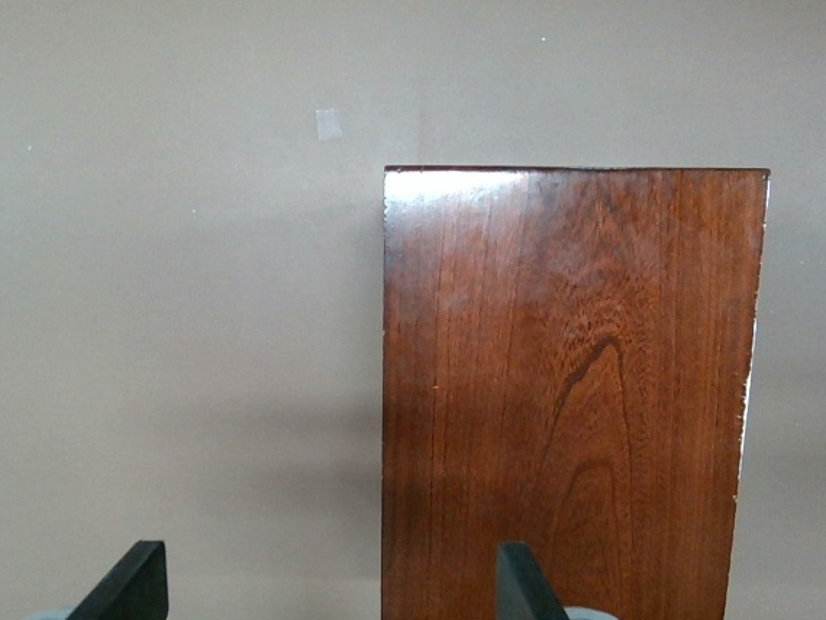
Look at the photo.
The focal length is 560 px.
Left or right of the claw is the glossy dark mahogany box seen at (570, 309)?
Right
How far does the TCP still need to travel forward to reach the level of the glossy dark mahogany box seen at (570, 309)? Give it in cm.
~22.6 centimeters
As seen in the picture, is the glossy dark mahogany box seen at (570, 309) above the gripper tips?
Yes
